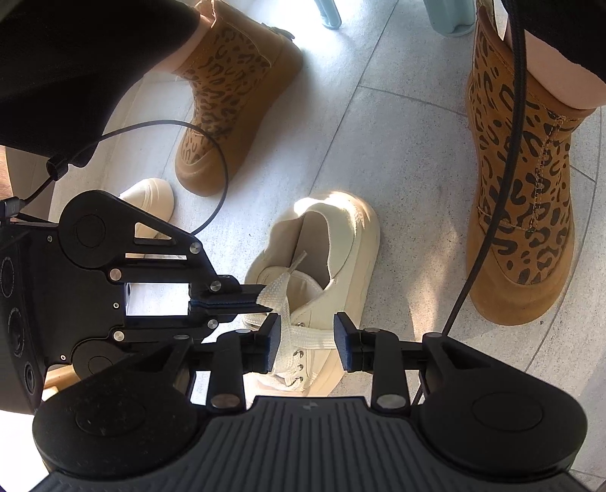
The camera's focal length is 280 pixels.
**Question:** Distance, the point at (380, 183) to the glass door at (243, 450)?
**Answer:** No glass door visible

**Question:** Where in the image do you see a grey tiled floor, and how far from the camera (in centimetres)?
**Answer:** (398, 151), 28cm

